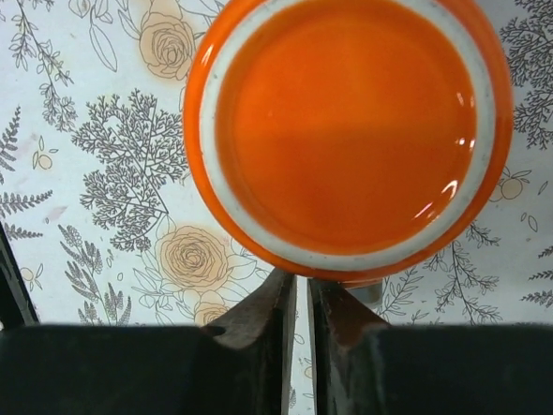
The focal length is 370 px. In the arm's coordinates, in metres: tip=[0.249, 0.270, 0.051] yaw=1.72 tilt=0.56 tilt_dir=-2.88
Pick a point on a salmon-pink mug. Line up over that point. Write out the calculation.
Salmon-pink mug: at (349, 112)
Where the gripper would land: (305, 230)
Error right in the image ~ 0.016 m
Error up in the image ~ 0.061 m
Image right, in the arm's axes = (cos(yaw), sin(yaw)) = (cos(1.72), sin(1.72)) = (-0.149, 0.989)
Image up, in the arm's axes = (-sin(yaw), cos(yaw)) = (-0.989, -0.149)
Move = error right * image right + error up * image up = 0.016 * (-0.149, 0.989) + 0.061 * (-0.989, -0.149) = (-0.063, 0.007) m
Target = tip + move = (0.249, 0.270) + (-0.063, 0.007) = (0.186, 0.277) m
Length of the move = sqrt((-0.063)**2 + 0.007**2) = 0.063 m
Lined up before moving (within 0.02 m)? 0.063 >= 0.02, so no
